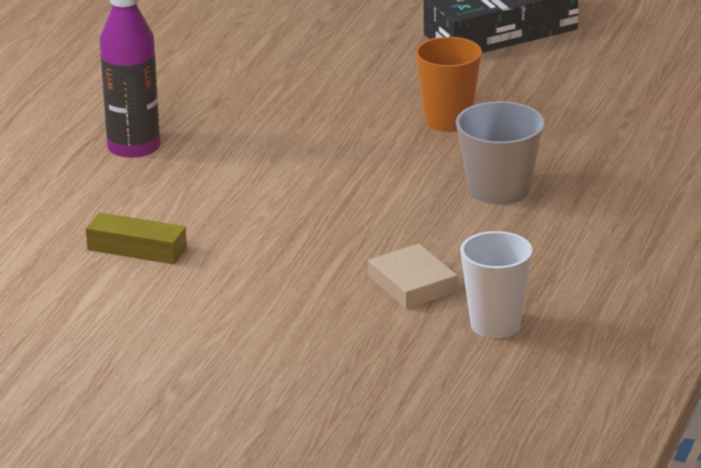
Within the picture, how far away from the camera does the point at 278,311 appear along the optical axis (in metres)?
2.71

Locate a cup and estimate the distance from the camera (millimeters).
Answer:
[499, 150], 2830 millimeters

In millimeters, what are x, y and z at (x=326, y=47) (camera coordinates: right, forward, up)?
(-27, 3196, 214)

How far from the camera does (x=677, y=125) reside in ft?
9.90

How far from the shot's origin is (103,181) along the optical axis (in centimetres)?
293.4

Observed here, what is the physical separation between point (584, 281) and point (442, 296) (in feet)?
0.47

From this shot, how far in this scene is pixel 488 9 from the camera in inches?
124.51

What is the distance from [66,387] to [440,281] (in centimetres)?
38.5

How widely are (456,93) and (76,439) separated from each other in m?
0.68

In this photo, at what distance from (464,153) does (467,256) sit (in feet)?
0.78

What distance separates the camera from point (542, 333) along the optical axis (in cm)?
266.1

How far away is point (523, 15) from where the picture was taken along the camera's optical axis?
3.18 m

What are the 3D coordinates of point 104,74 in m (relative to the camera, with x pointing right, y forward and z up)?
(-0.262, 2.944, 0.170)

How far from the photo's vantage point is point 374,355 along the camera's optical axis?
2.63 meters

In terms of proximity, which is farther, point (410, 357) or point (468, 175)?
point (468, 175)

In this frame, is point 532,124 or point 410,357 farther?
point 532,124

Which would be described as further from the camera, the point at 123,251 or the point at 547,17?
the point at 547,17

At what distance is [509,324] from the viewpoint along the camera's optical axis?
104.26 inches
